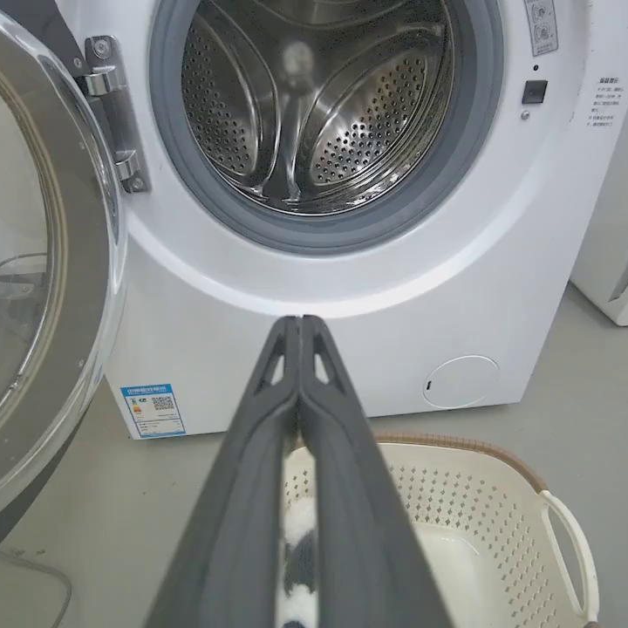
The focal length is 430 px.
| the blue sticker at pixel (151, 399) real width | 7.2 centimetres |
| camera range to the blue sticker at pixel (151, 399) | 59.5 centimetres |
